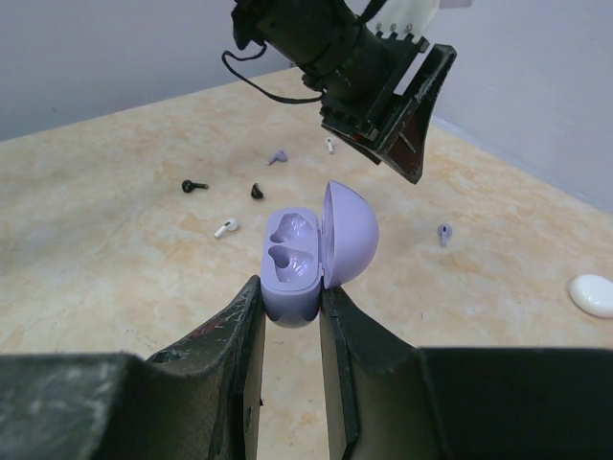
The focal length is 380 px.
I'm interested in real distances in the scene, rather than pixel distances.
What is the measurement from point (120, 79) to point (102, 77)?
3.0 centimetres

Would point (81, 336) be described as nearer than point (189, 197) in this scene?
Yes

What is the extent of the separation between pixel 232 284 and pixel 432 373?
0.36m

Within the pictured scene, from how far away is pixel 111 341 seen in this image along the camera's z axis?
1.097 feet

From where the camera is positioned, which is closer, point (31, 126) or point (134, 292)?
point (134, 292)

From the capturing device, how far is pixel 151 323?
1.145 feet

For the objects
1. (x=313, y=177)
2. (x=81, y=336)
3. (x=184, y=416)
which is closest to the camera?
(x=184, y=416)

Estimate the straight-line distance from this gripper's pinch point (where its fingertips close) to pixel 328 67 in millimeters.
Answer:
192

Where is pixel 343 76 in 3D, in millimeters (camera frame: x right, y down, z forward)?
(28, -119, 285)

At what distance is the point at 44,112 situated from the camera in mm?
624

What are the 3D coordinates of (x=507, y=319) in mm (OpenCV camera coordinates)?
(202, 87, 375)

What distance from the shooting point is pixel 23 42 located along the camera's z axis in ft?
1.83

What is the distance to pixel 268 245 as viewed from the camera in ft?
0.44

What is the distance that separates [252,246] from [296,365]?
15.0 centimetres

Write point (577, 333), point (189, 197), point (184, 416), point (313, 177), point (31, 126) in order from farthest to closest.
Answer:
point (31, 126) > point (313, 177) > point (189, 197) > point (577, 333) > point (184, 416)

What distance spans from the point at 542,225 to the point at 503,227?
5.6 centimetres

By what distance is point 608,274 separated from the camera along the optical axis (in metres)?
0.43

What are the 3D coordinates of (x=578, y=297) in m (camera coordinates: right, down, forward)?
(0.284, 0.067, 0.387)

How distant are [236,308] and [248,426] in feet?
0.10

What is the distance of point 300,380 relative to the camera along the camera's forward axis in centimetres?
31.9

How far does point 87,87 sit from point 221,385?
0.74 m

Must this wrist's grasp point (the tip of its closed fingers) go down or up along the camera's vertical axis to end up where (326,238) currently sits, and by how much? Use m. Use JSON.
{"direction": "up", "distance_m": 0.018}

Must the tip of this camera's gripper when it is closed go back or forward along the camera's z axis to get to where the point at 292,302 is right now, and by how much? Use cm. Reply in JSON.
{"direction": "back", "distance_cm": 2.8}

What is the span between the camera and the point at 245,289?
126mm

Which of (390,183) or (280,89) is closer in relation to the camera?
(390,183)

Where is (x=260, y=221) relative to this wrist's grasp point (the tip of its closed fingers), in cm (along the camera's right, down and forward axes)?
(-5.3, -3.4, 30.9)

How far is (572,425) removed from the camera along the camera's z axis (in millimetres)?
30
